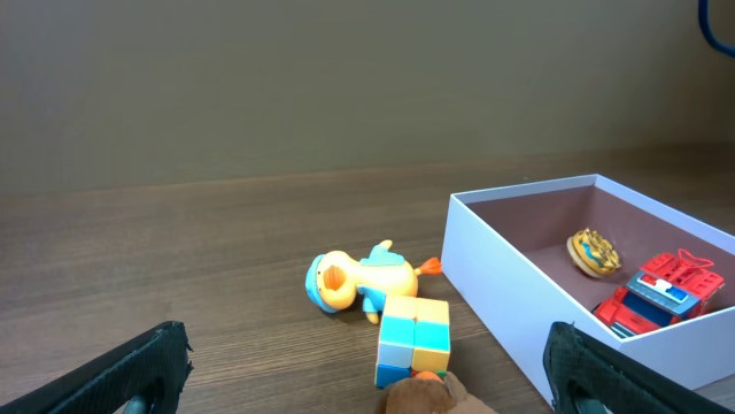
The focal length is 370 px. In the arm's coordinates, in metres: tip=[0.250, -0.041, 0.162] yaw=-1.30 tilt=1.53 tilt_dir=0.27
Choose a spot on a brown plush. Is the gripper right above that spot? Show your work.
Brown plush: at (415, 396)
Spot straight below the gripper: below the picture
Offset right in the picture ≈ 0.029 m
Offset up in the picture ≈ 0.065 m
Picture right, in the arm's axes = (cos(yaw), sin(yaw)) = (cos(-1.30), sin(-1.30)) = (0.267, -0.964)
Picture up, in the arm's axes = (-sin(yaw), cos(yaw)) = (0.964, 0.267)
Move = offset right × picture right + offset up × picture up = 0.029 × (0.267, -0.964) + 0.065 × (0.964, 0.267) = (0.070, -0.011) m
New position = tip + move = (0.250, -0.041) + (0.070, -0.011) = (0.320, -0.052) m
Length of the move = √(0.070² + (-0.011)²) = 0.071 m
Lined up (within 0.02 m)? 0.071 ≥ 0.02, so no
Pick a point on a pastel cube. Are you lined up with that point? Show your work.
Pastel cube: at (432, 309)
Spot straight below the gripper: below the picture
Offset right in the picture ≈ 0.052 m
Offset up in the picture ≈ 0.144 m
Picture right, in the arm's axes = (cos(yaw), sin(yaw)) = (cos(-1.30), sin(-1.30)) = (0.267, -0.964)
Picture up, in the arm's axes = (-sin(yaw), cos(yaw)) = (0.964, 0.267)
Move = offset right × picture right + offset up × picture up = 0.052 × (0.267, -0.964) + 0.144 × (0.964, 0.267) = (0.153, -0.012) m
New position = tip + move = (0.250, -0.041) + (0.153, -0.012) = (0.403, -0.053) m
Length of the move = √(0.153² + (-0.012)²) = 0.153 m
Lined up (within 0.02 m)? 0.153 ≥ 0.02, so no
